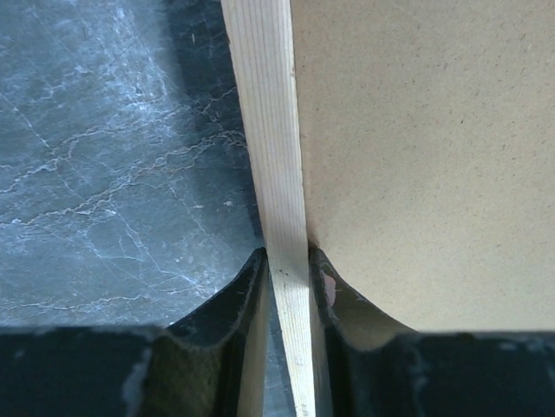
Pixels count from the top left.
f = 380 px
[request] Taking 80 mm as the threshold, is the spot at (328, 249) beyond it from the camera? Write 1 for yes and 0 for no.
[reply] 1
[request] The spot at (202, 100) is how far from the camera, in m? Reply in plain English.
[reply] The z-distance from the camera to the spot at (202, 100) is 0.111 m.
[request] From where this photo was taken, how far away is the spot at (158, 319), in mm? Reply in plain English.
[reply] The spot at (158, 319) has a depth from the camera of 176 mm.
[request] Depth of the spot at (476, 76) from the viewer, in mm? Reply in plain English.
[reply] From where the picture was taken, the spot at (476, 76) is about 112 mm away.
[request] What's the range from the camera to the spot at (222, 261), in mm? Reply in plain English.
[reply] The distance from the camera to the spot at (222, 261) is 157 mm.
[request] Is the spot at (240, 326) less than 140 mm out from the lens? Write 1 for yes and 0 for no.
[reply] 1
